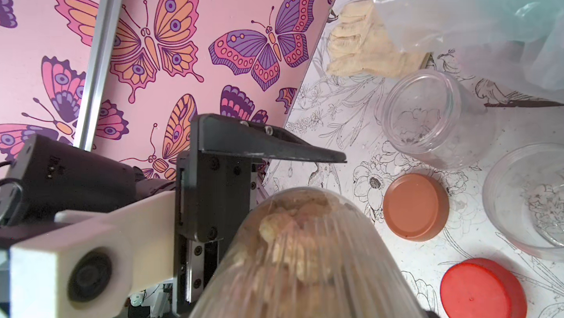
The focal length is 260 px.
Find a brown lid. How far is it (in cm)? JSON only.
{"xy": [415, 200], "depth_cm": 34.0}
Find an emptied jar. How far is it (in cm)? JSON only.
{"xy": [439, 125], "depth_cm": 24.7}
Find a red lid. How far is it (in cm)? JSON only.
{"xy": [483, 299], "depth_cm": 25.4}
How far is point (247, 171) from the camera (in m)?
0.18
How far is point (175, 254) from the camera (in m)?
0.17
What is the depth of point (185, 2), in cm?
53.5
